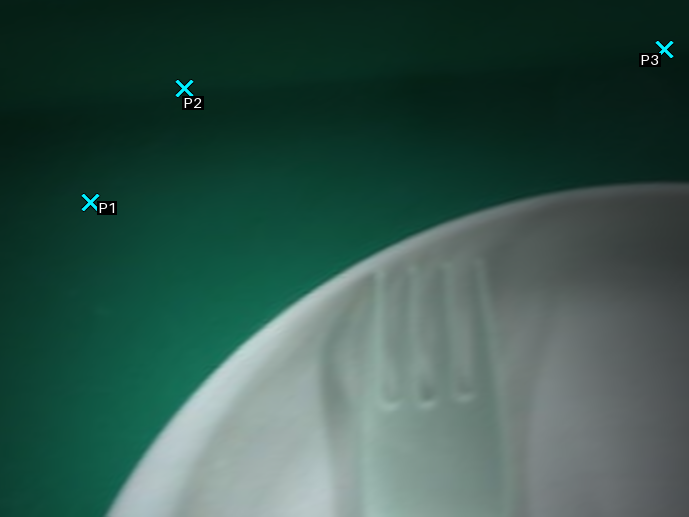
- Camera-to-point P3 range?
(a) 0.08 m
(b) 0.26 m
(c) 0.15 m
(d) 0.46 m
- c
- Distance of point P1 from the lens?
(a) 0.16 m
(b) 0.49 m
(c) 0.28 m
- a
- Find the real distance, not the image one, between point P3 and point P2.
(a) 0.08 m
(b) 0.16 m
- a
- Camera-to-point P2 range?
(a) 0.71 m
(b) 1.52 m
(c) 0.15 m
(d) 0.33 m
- c
